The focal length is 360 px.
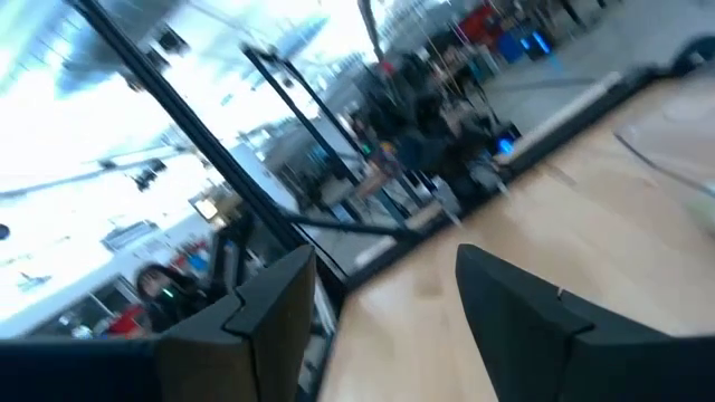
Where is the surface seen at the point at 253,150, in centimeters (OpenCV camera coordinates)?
(-127.0, -59.9, 446.6)

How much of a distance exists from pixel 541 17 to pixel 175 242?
5895mm

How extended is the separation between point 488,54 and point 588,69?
77.03 inches

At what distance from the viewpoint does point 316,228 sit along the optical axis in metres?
0.777

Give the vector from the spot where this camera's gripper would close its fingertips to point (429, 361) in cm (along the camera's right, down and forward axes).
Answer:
(7.7, 17.5, 32.1)

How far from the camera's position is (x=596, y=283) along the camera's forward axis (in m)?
0.353

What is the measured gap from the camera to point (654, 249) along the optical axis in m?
0.338

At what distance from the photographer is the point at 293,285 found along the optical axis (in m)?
0.080

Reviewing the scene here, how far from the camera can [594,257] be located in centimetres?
38.3

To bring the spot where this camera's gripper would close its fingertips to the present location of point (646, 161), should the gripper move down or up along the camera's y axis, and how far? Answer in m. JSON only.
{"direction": "up", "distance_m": 0.066}

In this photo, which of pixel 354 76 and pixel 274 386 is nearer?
pixel 274 386

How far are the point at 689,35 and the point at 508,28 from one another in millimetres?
2938

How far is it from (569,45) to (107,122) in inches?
228.70

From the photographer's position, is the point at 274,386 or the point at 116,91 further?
the point at 116,91

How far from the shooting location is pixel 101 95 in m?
2.871

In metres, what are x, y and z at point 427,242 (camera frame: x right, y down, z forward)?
(0.144, 0.089, 0.735)

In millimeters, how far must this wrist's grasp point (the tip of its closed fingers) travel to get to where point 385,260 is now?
679

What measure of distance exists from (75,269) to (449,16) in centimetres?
563.2

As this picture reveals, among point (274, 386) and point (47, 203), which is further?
point (47, 203)

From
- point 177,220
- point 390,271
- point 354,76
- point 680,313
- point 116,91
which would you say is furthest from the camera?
point 354,76

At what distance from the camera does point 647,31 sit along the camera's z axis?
134.31 inches

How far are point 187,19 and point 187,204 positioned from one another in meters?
1.968

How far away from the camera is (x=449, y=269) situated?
58.3 cm

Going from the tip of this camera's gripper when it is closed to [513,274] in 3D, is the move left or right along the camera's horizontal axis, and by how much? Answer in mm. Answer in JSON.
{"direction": "right", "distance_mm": 25}

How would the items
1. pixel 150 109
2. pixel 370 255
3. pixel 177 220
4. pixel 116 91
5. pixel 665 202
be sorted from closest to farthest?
pixel 665 202
pixel 370 255
pixel 116 91
pixel 150 109
pixel 177 220

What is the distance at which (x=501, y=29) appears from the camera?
5.369 metres

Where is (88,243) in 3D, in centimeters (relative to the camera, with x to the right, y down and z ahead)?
(-280.5, 47.5, 377.4)
